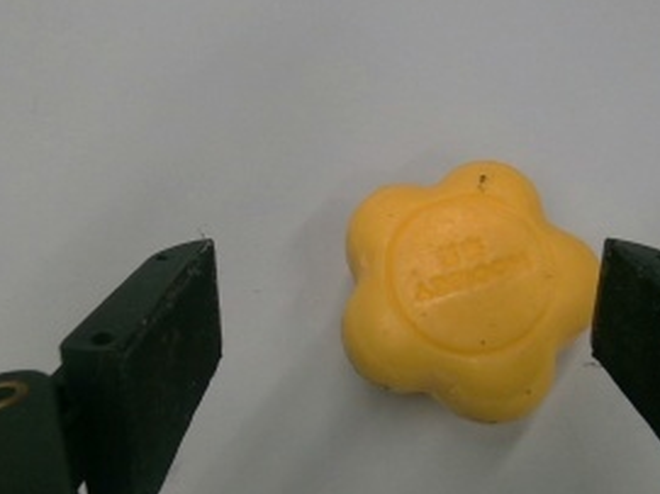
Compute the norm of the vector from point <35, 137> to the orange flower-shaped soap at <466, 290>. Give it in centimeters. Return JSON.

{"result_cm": 16.2}

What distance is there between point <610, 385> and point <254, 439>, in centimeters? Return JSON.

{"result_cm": 9.9}

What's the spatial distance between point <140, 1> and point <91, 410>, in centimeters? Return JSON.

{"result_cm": 19.0}

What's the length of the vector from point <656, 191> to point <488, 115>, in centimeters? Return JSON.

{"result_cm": 5.8}

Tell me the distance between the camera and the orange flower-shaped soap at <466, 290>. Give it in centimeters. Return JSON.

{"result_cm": 12.0}

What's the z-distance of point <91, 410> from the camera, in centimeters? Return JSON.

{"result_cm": 6.8}

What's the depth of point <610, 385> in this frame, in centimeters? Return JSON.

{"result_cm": 14.3}

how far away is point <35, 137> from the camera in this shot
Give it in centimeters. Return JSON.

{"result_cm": 19.2}

